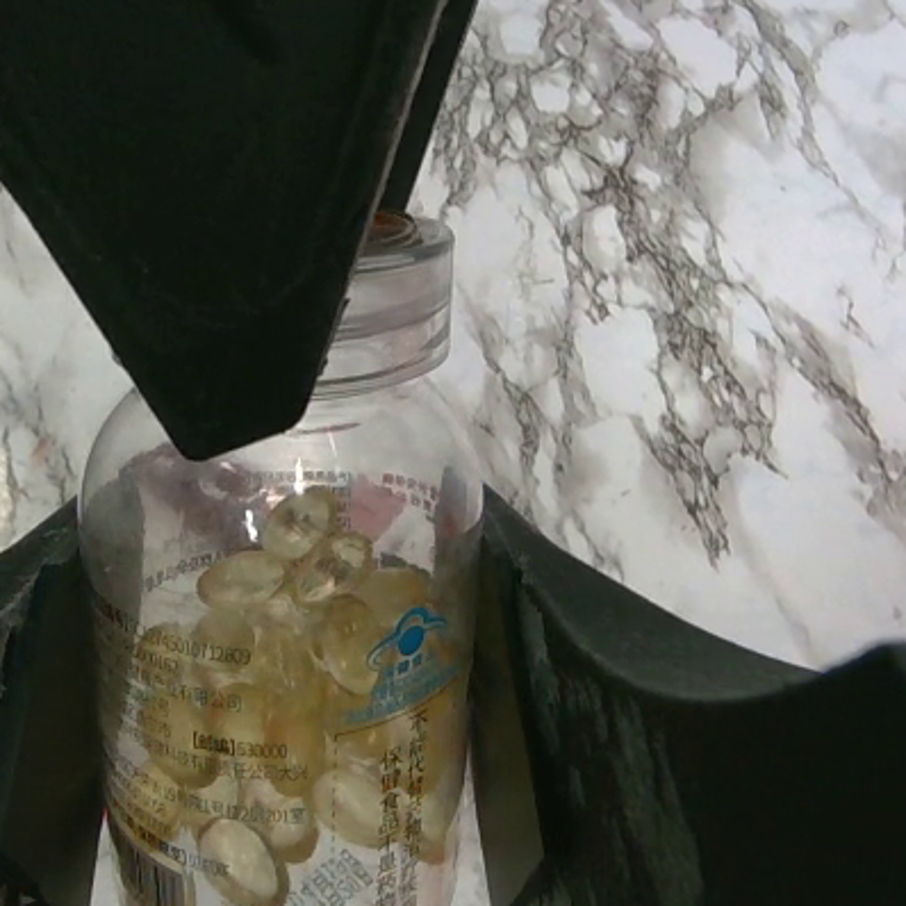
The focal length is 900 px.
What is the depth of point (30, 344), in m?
0.403
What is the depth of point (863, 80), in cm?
50.6
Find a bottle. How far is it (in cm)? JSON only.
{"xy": [283, 581], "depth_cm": 9.4}
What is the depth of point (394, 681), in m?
0.098
